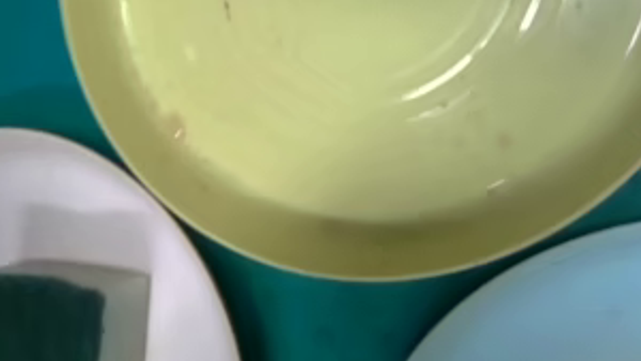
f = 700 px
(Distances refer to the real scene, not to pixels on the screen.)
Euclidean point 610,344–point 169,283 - 13.5 centimetres
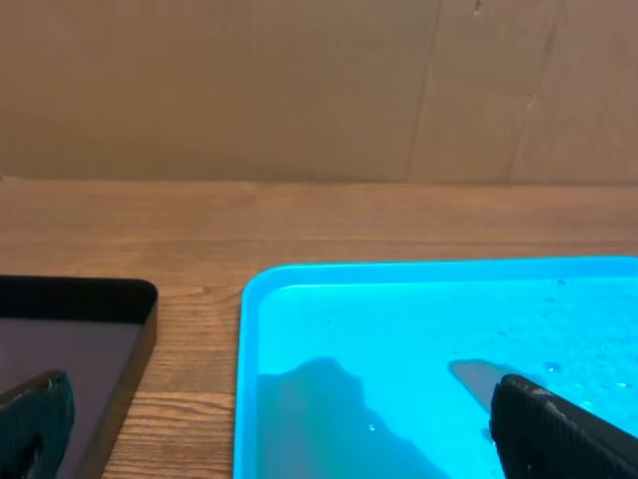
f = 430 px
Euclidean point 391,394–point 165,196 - 39.7 centimetres
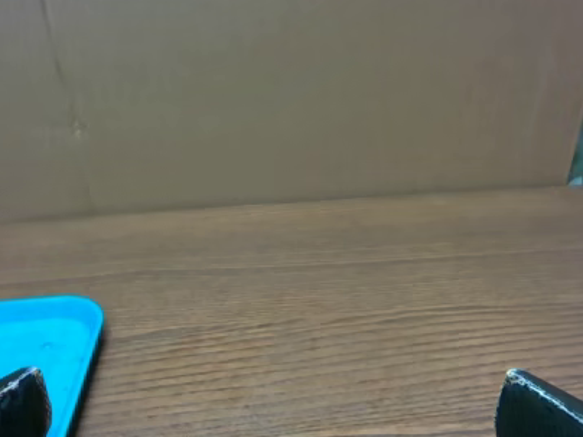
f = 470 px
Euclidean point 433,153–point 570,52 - 19.5 centimetres
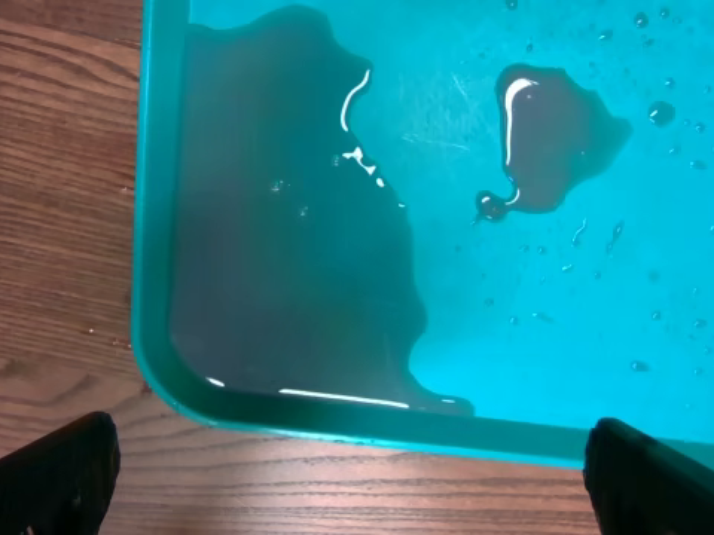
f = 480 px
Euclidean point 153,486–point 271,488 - 6.5 centimetres
